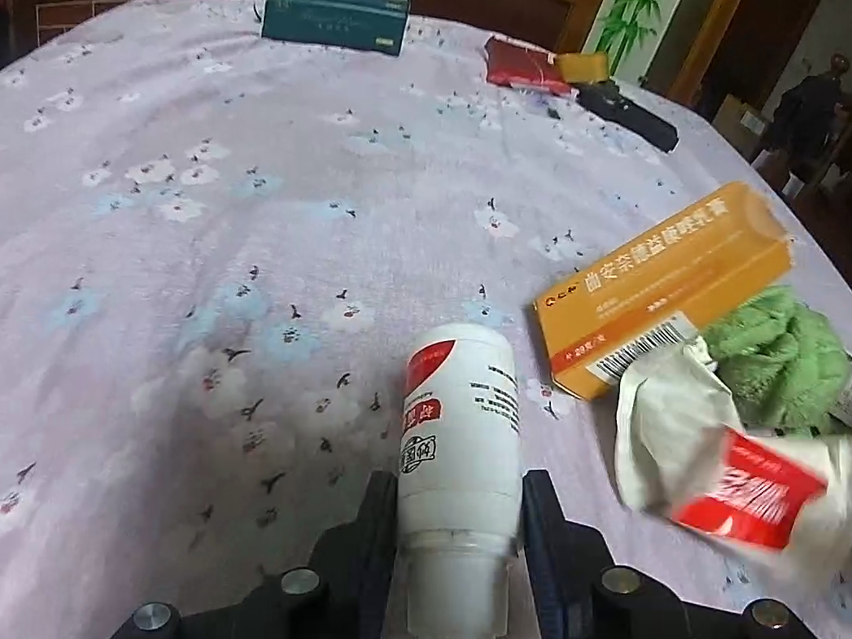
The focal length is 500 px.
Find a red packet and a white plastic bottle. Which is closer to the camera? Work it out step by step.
Red packet: at (522, 63), depth ≈ 48.0 cm
White plastic bottle: at (460, 442), depth ≈ 11.1 cm
Comparison: 11.1 < 48.0
Closer to the camera: white plastic bottle
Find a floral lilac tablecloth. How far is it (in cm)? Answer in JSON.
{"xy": [155, 271], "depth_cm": 18.6}
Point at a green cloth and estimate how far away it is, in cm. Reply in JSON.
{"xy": [782, 361], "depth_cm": 18.3}
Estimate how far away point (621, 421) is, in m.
0.186
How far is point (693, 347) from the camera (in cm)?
19.2
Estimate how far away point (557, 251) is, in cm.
27.3
